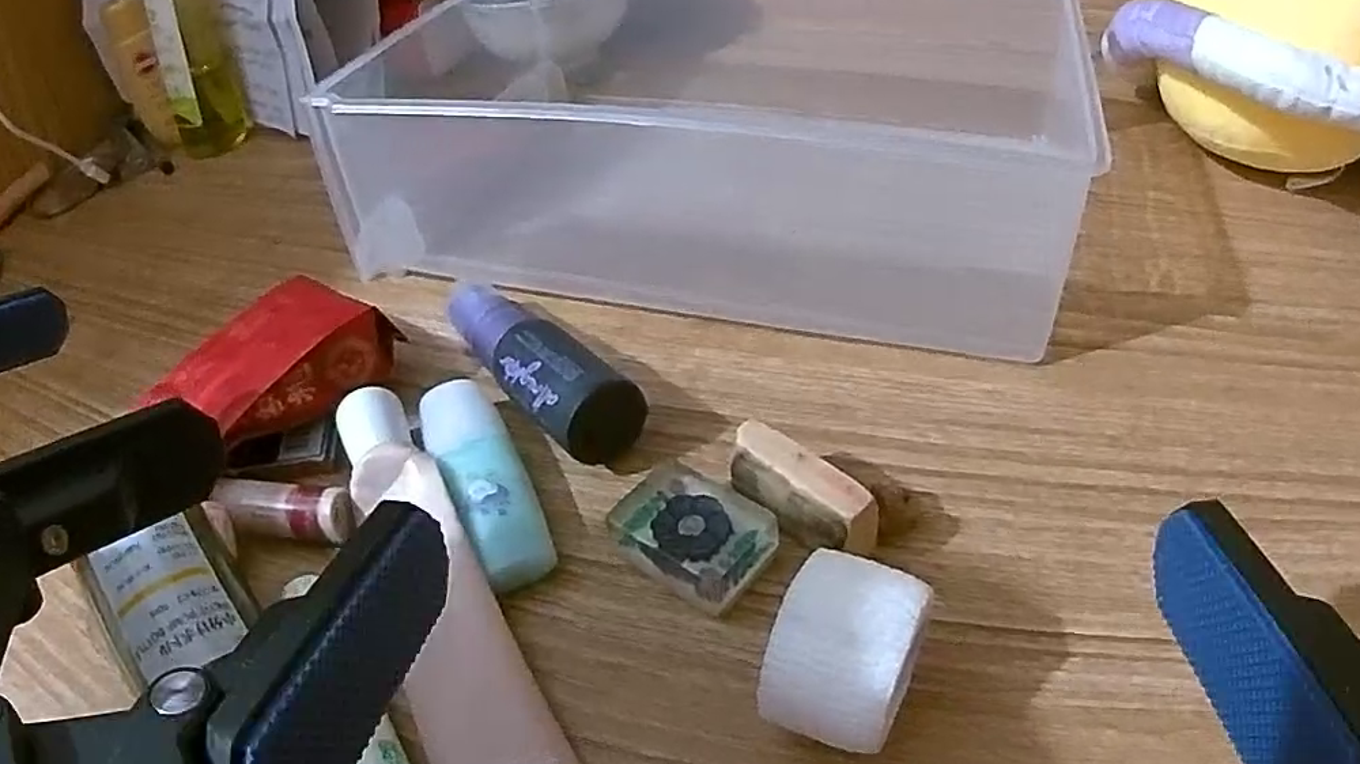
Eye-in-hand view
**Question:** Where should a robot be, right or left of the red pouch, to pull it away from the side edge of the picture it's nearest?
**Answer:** right

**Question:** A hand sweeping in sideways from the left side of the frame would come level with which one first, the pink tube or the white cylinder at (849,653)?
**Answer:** the pink tube

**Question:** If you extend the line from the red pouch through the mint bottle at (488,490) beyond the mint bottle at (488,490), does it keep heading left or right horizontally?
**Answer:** right

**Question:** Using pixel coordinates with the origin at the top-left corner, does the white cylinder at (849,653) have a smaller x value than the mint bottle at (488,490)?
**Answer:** no

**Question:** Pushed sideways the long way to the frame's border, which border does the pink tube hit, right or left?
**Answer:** right

